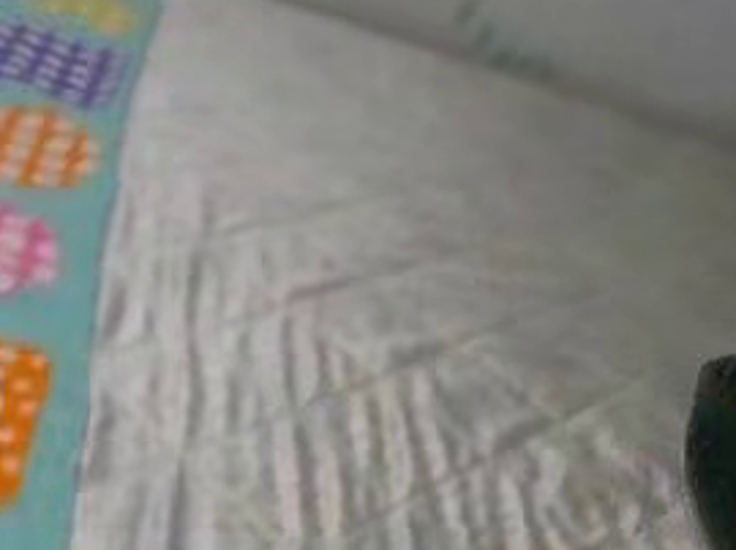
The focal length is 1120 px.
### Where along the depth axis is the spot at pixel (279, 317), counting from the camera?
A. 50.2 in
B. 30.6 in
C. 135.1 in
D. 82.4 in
B. 30.6 in

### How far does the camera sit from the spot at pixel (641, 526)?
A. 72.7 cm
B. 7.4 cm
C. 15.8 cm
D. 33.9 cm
A. 72.7 cm

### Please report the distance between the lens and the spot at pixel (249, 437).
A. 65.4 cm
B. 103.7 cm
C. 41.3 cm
A. 65.4 cm

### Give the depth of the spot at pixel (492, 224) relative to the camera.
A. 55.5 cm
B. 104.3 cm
B. 104.3 cm

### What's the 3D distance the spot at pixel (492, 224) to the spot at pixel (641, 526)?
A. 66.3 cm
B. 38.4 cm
B. 38.4 cm

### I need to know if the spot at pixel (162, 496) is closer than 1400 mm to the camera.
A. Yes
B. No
A. Yes

